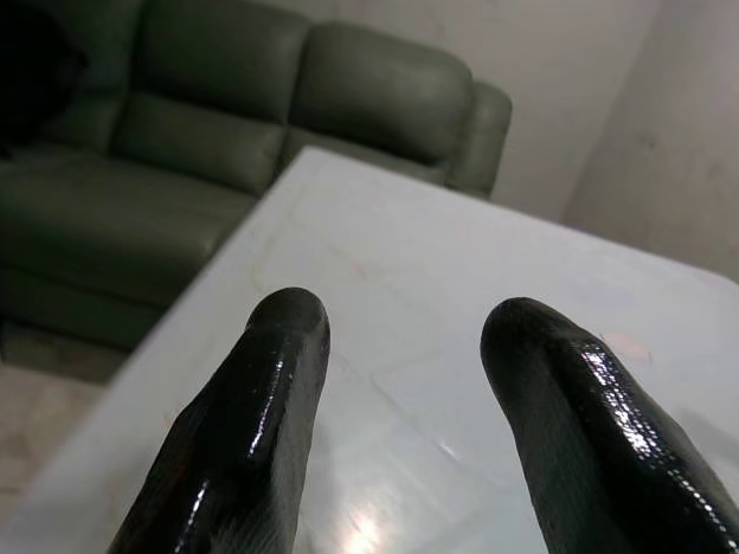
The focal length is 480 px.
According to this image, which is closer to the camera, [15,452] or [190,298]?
[190,298]

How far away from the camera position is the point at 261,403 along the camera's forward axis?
0.206ft

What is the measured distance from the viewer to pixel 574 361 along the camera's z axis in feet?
0.237

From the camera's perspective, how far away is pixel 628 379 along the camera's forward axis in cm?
7.1

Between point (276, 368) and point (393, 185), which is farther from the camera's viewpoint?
point (393, 185)

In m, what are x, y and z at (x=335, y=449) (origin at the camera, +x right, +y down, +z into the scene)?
(-0.018, 0.093, 0.258)

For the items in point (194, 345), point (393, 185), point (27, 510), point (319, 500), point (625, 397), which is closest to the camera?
point (625, 397)

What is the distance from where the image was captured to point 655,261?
0.861 m

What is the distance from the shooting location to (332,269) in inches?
17.22

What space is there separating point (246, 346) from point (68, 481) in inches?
7.05

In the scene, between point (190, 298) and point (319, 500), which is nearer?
point (319, 500)

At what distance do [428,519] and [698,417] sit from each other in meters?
0.286

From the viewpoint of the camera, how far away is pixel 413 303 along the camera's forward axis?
1.392ft

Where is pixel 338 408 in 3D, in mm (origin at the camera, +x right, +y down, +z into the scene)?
(-19, 78, 286)

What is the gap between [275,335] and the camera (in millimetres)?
77

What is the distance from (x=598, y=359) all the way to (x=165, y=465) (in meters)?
0.062

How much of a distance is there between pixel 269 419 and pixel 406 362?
29.0 cm

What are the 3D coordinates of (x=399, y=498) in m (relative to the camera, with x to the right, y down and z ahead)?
(0.015, 0.112, 0.242)

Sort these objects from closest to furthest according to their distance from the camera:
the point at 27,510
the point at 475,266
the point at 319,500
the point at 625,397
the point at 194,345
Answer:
the point at 625,397
the point at 27,510
the point at 319,500
the point at 194,345
the point at 475,266

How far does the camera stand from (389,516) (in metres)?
0.231

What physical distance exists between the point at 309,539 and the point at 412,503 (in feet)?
0.188

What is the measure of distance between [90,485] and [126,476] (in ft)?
0.044

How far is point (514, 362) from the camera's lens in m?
0.089
